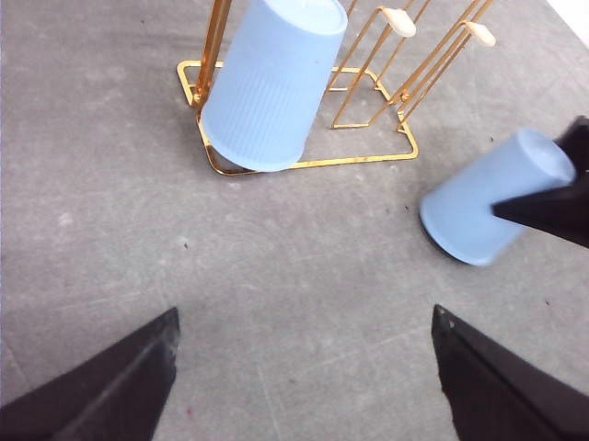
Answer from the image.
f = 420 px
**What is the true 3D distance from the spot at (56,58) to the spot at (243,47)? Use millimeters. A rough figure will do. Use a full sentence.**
The straight-line distance between the spot at (56,58) and the spot at (243,47) is 191 mm.

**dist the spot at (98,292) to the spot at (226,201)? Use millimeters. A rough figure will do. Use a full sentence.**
The distance separating the spot at (98,292) and the spot at (226,201) is roughly 114 mm.

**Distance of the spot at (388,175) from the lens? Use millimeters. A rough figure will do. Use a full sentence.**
The camera's distance to the spot at (388,175) comes out to 423 mm.

